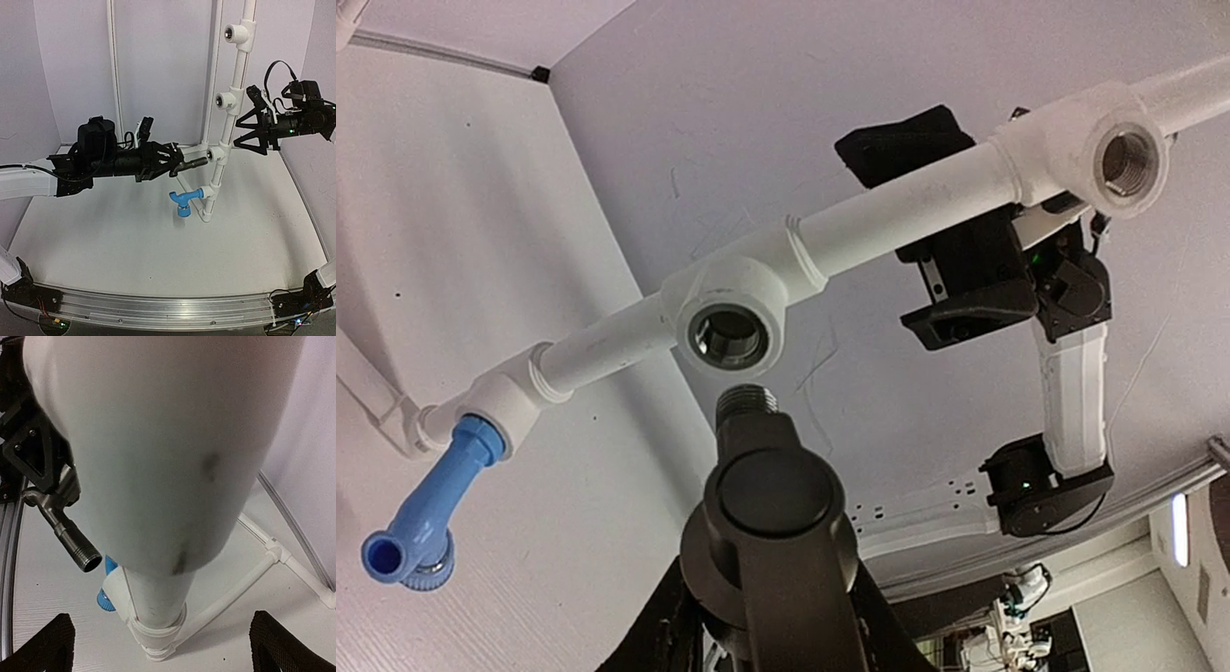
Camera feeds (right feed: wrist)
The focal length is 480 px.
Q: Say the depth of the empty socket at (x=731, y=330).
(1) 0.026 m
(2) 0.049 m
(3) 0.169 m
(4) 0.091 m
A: 3
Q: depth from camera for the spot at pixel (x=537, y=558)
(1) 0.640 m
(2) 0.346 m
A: 2
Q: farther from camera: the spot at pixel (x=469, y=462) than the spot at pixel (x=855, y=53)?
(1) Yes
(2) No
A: 2
